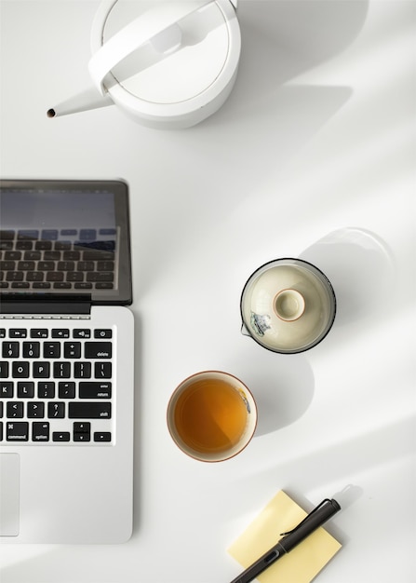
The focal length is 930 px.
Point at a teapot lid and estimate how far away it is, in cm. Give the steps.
Pixel: (288, 305)
Edge pixels: (242, 317), (334, 294)
Apparent size = √((334 − 242)² + (317 − 294)²) = 95 px
True size ≈ 8.4 cm
Distance from the camera = focal length × true size / apparent size = 930 × 8.4 / 95 = 82.2 cm
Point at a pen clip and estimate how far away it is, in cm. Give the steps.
Pixel: (305, 518)
Edge pixels: (280, 535), (328, 498)
Apparent size = √((328 − 280)² + (535 − 498)²) = 61 px
True size ≈ 5.7 cm
Distance from the camera = focal length × true size / apparent size = 930 × 5.7 / 61 = 86.9 cm
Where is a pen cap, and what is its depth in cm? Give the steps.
Pixel: (310, 523)
Edge pixels: (282, 547), (336, 501)
Apparent size = √((336 − 282)² + (547 − 501)²) = 71 px
True size ≈ 6.5 cm
Distance from the camera = focal length × true size / apparent size = 930 × 6.5 / 71 = 85.1 cm
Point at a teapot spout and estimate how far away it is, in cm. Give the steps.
Pixel: (80, 103)
Edge pixels: (46, 112), (109, 96)
Apparent size = √((109 − 46)² + (112 − 96)²) = 65 px
True size ≈ 6.1 cm
Distance from the camera = focal length × true size / apparent size = 930 × 6.1 / 65 = 87.3 cm
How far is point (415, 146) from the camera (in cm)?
87.9
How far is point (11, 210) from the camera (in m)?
0.770
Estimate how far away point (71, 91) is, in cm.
88.0
